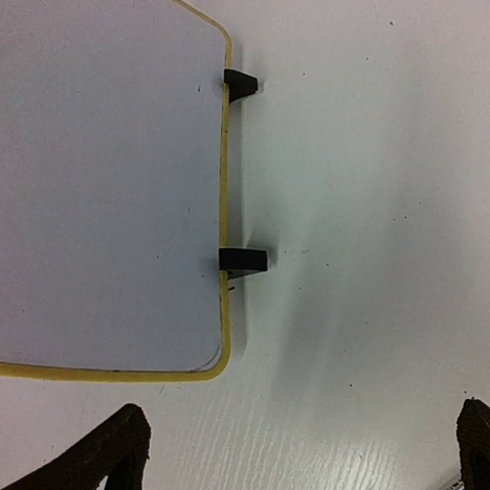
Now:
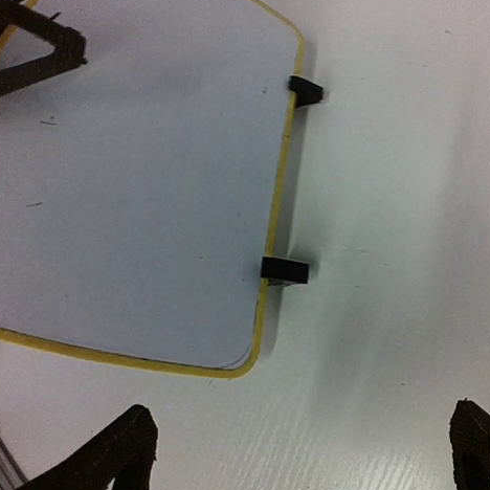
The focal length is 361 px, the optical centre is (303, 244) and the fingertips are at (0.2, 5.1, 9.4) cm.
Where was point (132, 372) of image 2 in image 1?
[101, 386]
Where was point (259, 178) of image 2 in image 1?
[203, 174]
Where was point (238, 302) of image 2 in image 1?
[201, 299]
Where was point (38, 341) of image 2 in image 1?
out of view
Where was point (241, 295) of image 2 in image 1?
[203, 292]
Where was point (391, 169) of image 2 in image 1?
[338, 158]
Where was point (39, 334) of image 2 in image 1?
out of view
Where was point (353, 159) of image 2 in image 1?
[298, 150]
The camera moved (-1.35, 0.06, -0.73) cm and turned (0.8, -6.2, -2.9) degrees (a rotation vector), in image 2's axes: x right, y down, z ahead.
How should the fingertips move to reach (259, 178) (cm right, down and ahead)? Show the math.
Match in image 1: (203, 174)
Lens distortion: too large to triangulate
Estimated depth ≈ 24.3 cm
Right of the camera = (x − centre x) × depth ÷ focal length = (259 − 303) × 24.3 ÷ 361 = -3.0 cm
Down from the camera = (y − centre y) × depth ÷ focal length = (178 − 244) × 24.3 ÷ 361 = -4.4 cm
Offset = (right, down, depth) − fingertips = (-3.0, -4.4, 24.3) − (0.2, 5.1, 9.4) = (-3.2, -9.5, 14.9) cm
If I closed now, would that point be between the fingertips? no
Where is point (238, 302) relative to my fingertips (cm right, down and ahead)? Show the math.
Match in image 1: (201, 299)
Lens distortion: too large to triangulate
Estimated depth ≈ 22.0 cm
Right of the camera = (x − centre x) × depth ÷ focal length = (238 − 303) × 22.0 ÷ 361 = -4.0 cm
Down from the camera = (y − centre y) × depth ÷ focal length = (302 − 244) × 22.0 ÷ 361 = 3.5 cm
Offset = (right, down, depth) − fingertips = (-4.0, 3.5, 22.0) − (0.2, 5.1, 9.4) = (-4.2, -1.6, 12.6) cm
If I closed now, would that point be between the fingertips? no
